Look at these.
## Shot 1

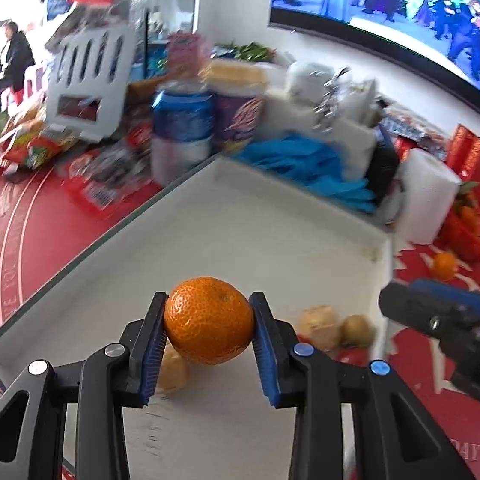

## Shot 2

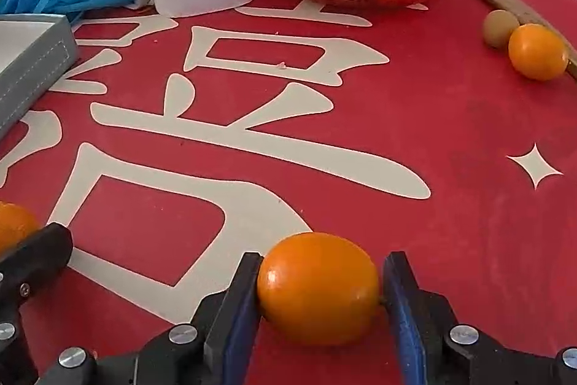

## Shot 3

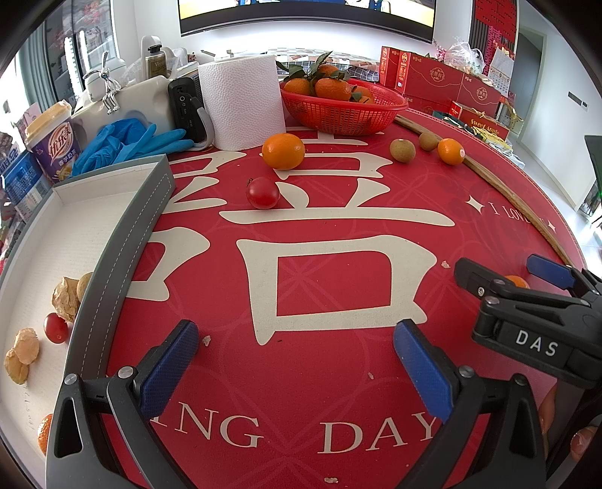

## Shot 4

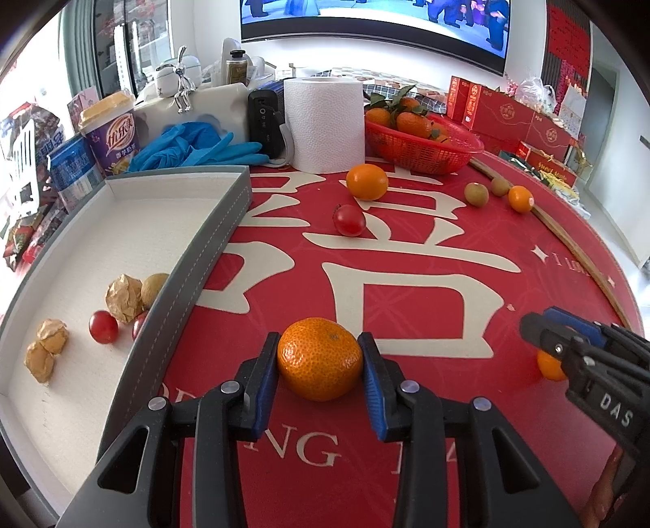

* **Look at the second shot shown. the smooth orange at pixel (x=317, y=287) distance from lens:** 0.095 metres
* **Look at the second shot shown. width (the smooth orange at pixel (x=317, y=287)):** 0.034 metres
